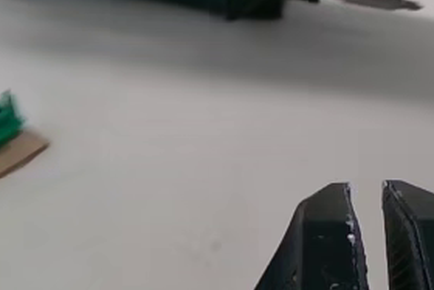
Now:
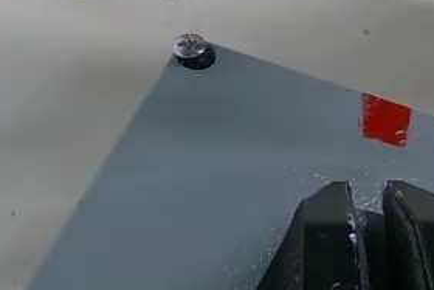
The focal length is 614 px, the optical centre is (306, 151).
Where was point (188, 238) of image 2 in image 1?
out of view
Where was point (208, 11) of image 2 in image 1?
[52, 235]
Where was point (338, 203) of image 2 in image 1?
on the gripper
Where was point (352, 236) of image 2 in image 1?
on the gripper
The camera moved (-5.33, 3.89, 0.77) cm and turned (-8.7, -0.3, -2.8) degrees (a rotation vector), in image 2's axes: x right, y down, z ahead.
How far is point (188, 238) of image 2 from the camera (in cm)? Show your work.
Match in image 1: out of view, so can't triangulate
Depth ≈ 9.8 cm
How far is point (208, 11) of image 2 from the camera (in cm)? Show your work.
Match in image 1: (52, 235)
Lens distortion: small
With the camera's turn undone = (52, 235) rotated by (8.7, 0.3, 2.8) degrees = (56, 129)
Shift in x = 56 - 208 = -152 px
Pixels from centre = 56 - 306 = -250 px
Depth = (focal length × move right - pixels from centre × move ahead) / shift = (614 × (-5.33) - (-250) × 0.77) / (-152) = (-3272.62 - (-192.5)) / (-152) = -3080.12 / (-152) = 20.3 cm
